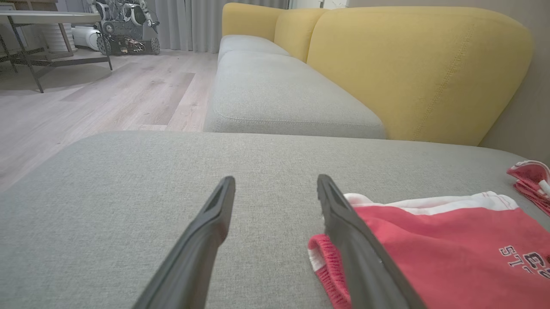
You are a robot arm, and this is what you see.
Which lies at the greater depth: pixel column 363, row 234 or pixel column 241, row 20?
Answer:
Pixel column 241, row 20
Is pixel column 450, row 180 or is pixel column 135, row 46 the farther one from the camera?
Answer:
Pixel column 135, row 46
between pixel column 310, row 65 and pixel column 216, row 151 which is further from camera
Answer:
Pixel column 310, row 65
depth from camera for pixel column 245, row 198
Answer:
Around 0.252 m
